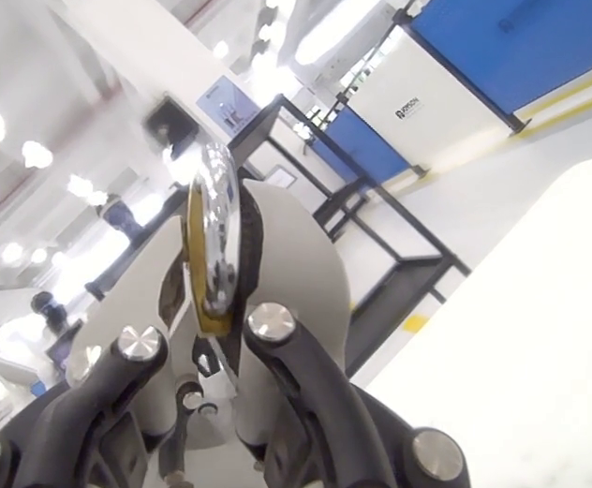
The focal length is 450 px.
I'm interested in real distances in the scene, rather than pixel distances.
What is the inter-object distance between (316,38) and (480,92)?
228.6cm

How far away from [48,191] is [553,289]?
499.5 cm

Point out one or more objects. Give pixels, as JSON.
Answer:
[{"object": "chrome shackle", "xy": [219, 219]}, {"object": "brass padlock", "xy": [203, 275]}]

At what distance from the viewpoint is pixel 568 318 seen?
0.44 m

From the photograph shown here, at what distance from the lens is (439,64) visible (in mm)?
3427

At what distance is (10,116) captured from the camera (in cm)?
337.9

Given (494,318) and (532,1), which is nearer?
(494,318)

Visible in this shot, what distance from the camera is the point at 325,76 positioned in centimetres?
516.9

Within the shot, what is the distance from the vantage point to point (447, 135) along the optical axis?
4142 mm

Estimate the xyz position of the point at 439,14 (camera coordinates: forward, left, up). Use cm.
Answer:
(297.9, -93.2, 148.7)

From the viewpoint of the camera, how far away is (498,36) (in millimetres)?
2840

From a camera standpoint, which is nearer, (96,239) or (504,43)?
(504,43)

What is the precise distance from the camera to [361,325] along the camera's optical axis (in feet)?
4.80

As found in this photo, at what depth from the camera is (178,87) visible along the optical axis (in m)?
2.56

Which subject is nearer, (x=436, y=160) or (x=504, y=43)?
(x=504, y=43)

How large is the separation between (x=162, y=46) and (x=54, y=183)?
8.949 feet

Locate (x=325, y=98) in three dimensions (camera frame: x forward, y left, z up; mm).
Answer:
(5163, -344, 1660)

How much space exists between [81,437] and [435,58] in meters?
3.72
